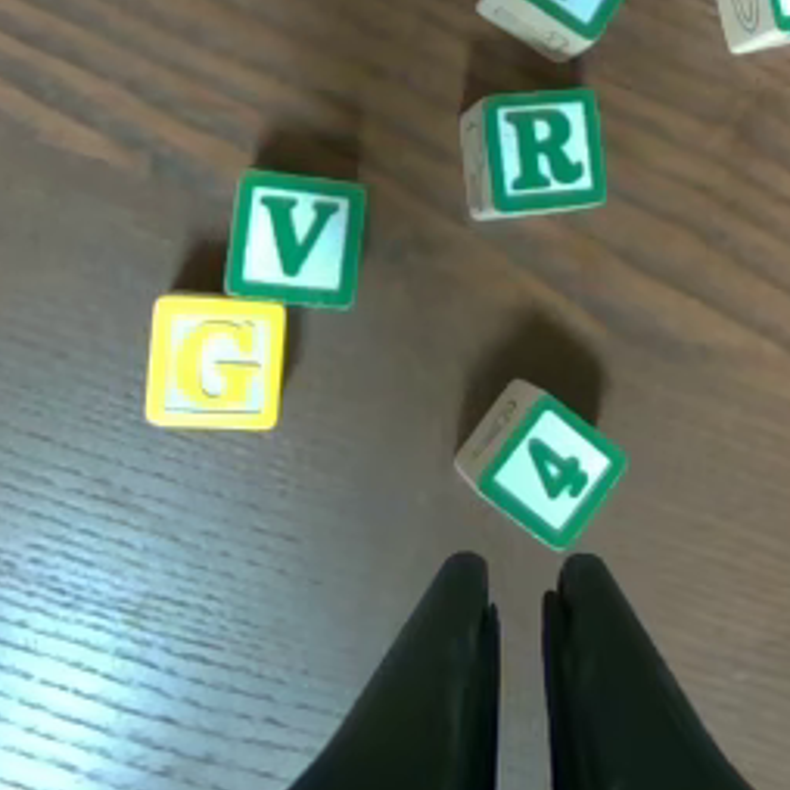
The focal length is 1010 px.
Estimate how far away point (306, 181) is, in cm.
24.2
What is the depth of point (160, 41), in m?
0.264
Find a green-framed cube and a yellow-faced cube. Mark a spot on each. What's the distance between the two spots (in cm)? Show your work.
Green-framed cube: at (303, 216), depth ≈ 24.2 cm
Yellow-faced cube: at (219, 334), depth ≈ 23.7 cm
Difference in the image plane ≈ 3.4 cm
Depth difference = 24.2 - 23.7 = 0.5 cm
Total distance = sqrt(difference in the image plane^2 + depth difference^2) = sqrt(3.4^2 + 0.5^2) = 3.4 cm
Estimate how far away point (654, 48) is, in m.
0.296
